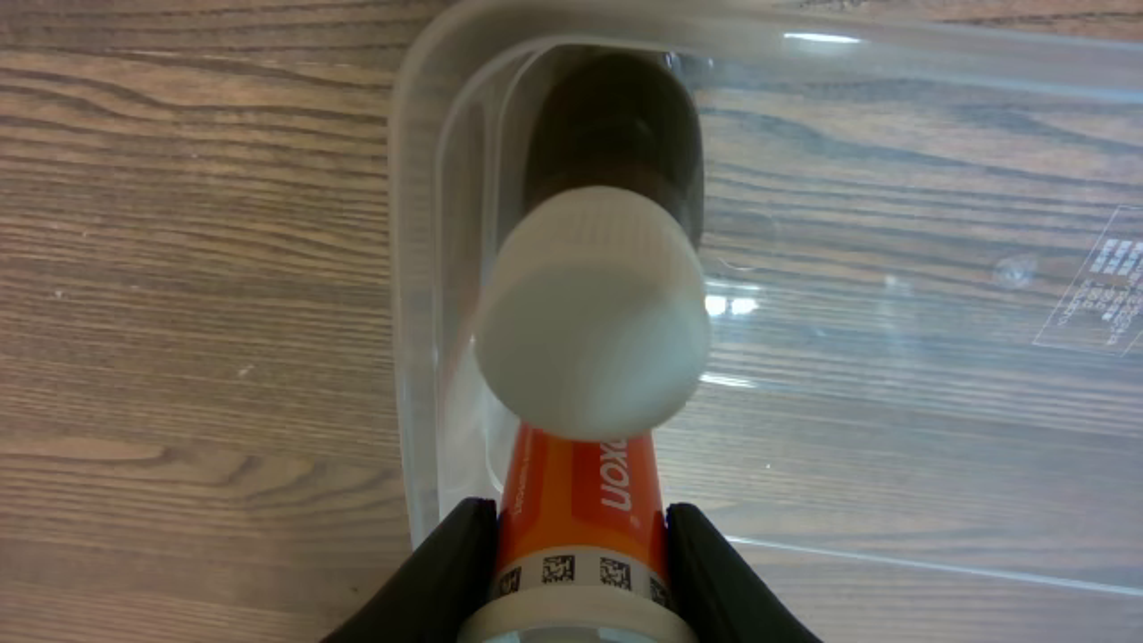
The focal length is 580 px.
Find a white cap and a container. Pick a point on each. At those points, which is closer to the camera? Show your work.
White cap: pixel (593, 322), depth ≈ 6.6 cm
Container: pixel (902, 440), depth ≈ 22.0 cm
Comparison: 6.6 < 22.0
Answer: white cap
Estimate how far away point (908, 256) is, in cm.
18.1
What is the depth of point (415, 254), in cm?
19.5
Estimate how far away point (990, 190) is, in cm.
16.8
